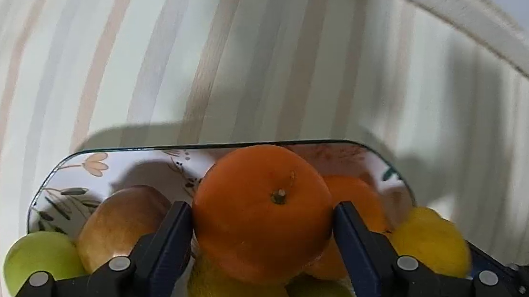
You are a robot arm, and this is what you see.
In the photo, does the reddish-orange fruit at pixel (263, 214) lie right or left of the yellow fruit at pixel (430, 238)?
left

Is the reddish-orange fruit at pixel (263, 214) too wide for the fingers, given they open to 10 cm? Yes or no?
no

